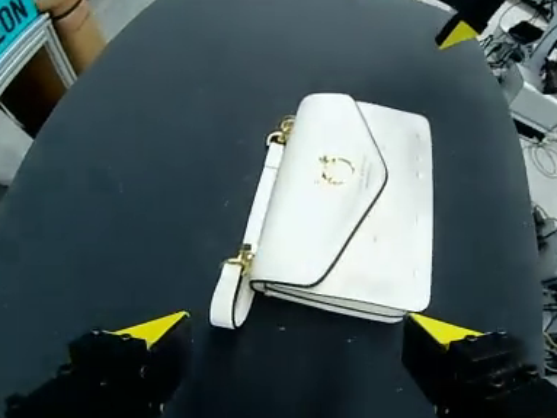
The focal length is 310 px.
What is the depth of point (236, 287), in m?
0.21
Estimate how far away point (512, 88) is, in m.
1.36
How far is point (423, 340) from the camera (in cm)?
8.8
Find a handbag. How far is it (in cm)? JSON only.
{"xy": [349, 209], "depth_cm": 22.8}
